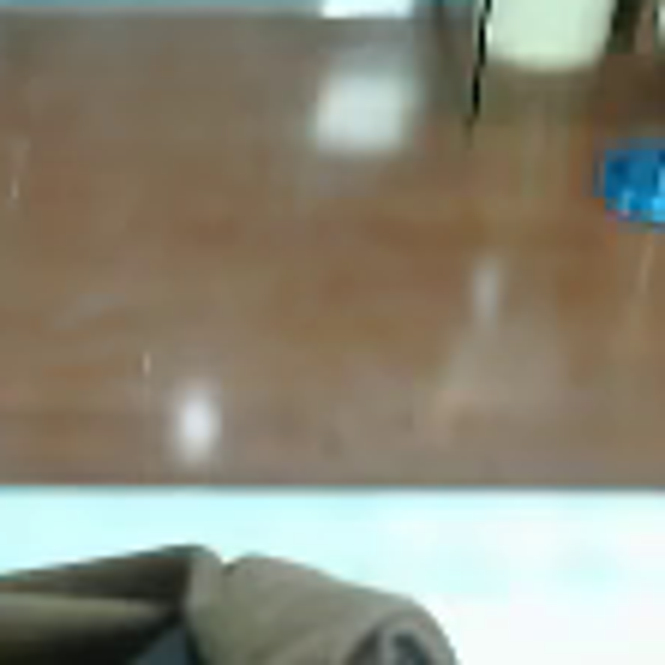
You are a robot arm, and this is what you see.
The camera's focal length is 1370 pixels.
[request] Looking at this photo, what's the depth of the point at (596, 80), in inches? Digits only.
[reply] 52.2
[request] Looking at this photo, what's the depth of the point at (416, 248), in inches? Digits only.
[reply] 44.3
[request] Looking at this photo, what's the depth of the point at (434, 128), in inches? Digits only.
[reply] 49.5
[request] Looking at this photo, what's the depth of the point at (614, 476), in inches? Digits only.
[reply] 37.4
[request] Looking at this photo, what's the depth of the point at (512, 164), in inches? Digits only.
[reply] 48.0
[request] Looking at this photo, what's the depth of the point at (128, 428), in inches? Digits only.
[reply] 37.7
